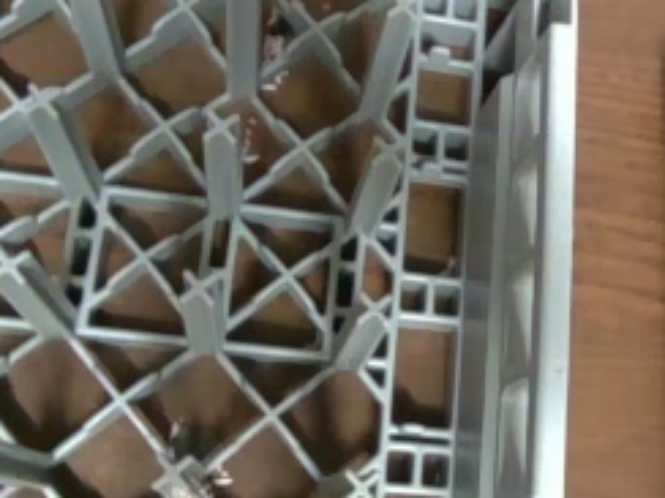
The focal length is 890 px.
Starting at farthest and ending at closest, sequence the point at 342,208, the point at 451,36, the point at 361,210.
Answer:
1. the point at 451,36
2. the point at 342,208
3. the point at 361,210

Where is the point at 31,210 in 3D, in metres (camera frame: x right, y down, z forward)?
(-0.112, -0.014, 0.351)

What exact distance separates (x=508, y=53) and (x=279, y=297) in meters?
0.13

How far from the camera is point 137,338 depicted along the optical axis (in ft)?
1.10

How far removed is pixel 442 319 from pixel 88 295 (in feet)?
0.44

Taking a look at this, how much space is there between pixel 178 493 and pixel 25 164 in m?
0.14

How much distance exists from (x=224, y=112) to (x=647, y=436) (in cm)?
22.1

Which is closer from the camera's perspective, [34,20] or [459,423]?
[459,423]

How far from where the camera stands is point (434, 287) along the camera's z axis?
353 mm

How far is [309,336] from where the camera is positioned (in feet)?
1.14

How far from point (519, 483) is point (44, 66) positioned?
24.9 cm

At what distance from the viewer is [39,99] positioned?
277 millimetres

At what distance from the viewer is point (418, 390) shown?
0.35 meters

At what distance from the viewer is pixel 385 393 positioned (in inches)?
13.28

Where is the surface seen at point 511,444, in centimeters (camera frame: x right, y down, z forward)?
(5.8, 6.4, 27.9)

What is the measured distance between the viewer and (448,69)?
1.264 ft

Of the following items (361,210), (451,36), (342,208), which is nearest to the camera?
(361,210)

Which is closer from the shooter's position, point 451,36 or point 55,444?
point 55,444

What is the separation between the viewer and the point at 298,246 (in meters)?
0.36

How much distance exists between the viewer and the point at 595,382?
361mm

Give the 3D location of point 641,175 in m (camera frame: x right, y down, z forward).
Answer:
(0.141, -0.034, 0.393)

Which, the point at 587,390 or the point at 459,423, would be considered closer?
the point at 459,423

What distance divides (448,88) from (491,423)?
15.7cm
